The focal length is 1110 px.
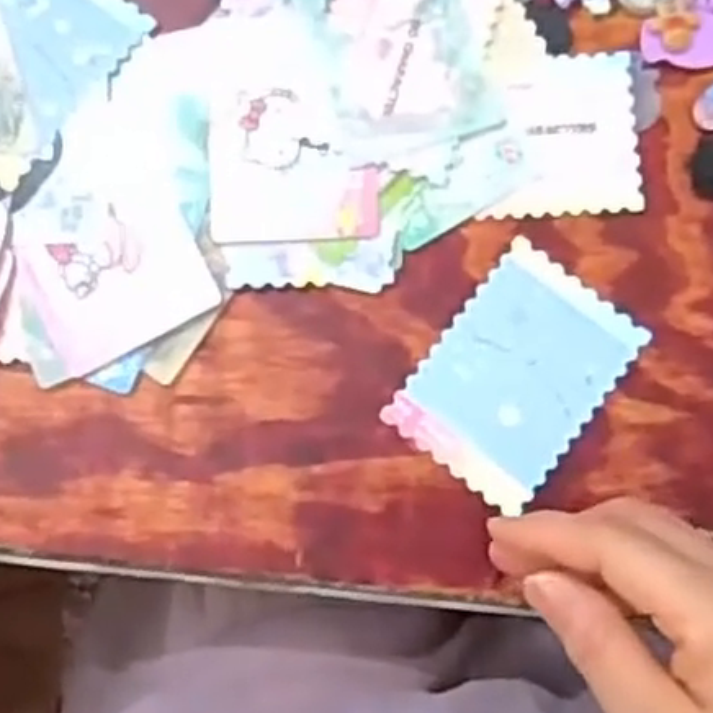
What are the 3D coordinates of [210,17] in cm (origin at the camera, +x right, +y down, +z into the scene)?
(-5.7, -13.3, 43.0)

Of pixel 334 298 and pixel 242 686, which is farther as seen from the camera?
pixel 242 686

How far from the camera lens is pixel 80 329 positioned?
0.414 m

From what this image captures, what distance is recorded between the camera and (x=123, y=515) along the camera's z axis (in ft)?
1.347

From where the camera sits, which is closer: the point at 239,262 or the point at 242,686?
the point at 239,262

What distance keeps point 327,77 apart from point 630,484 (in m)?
0.192

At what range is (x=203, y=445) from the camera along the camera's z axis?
0.416m

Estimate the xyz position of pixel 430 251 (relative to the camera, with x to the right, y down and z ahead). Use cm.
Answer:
(2.8, -4.0, 42.3)

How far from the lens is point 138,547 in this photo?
41.1cm

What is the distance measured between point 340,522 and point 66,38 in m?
0.215

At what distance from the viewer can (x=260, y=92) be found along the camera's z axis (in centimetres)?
42.4

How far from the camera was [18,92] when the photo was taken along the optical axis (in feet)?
1.384

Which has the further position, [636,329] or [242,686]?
[242,686]

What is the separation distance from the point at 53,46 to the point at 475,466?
22.9 cm

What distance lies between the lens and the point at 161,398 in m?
0.416

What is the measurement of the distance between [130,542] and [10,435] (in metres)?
0.061

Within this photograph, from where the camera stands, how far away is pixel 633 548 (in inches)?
13.18

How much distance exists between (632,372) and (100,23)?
245 millimetres

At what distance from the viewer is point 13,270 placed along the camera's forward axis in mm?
415

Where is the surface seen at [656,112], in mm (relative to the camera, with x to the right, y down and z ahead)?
(116, -94, 427)

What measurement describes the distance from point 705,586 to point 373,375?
0.147 metres
